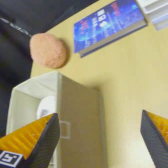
Q: Estimate, in the real 3D scene, the distance from the point at 144,43 to the blue-covered book @ 107,23. Answer in a sentence.
A: It's about 15.2 cm.
Q: how far between the open beige fabric storage box @ 76,118 and the white shoe @ 46,105
Tell me briefly.
A: Straight line: 15.9 cm.
Q: From where the camera stands, is the white shoe @ 46,105 or the orange fuzzy ball @ 48,50 closer? Tell me briefly.
A: the white shoe
